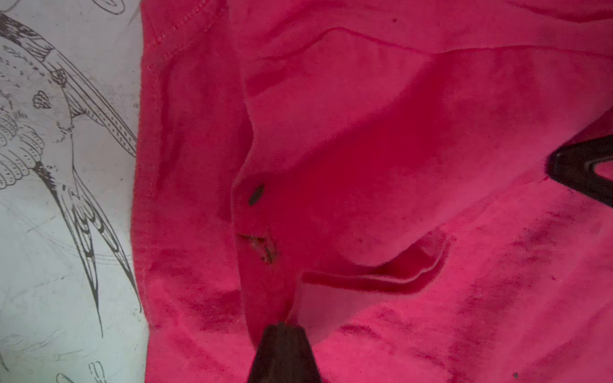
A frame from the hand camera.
| depth of pixel (553, 261) (inches) | 6.9 |
| depth reading for pixel (354, 56) (inches) | 5.2 |
| spatial distance pixel (553, 261) to pixel (407, 18) (inches) | 5.7 |
| pixel (342, 149) to pixel (354, 56) straight line (inches) | 1.5 |
| lens-to-pixel (511, 288) distance (inches) | 6.9 |
